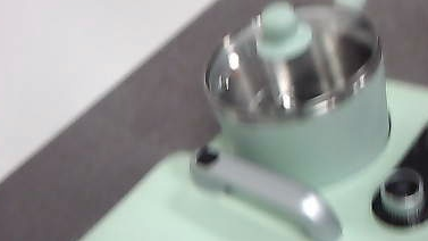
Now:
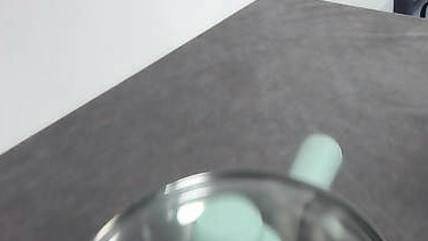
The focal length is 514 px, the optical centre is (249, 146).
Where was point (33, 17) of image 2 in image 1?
out of view
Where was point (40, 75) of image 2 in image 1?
out of view
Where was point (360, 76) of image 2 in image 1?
out of view
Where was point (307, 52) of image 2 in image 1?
out of view
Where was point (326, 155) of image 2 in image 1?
out of view
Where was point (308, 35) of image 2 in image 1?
out of view
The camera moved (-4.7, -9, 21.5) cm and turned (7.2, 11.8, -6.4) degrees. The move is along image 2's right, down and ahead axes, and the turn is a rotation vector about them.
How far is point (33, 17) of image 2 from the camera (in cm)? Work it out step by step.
Match in image 1: out of view, so can't triangulate
Depth by eye ≈ 57.8 cm
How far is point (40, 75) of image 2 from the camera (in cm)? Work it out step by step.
Match in image 1: out of view, so can't triangulate
Depth by eye ≈ 60.6 cm
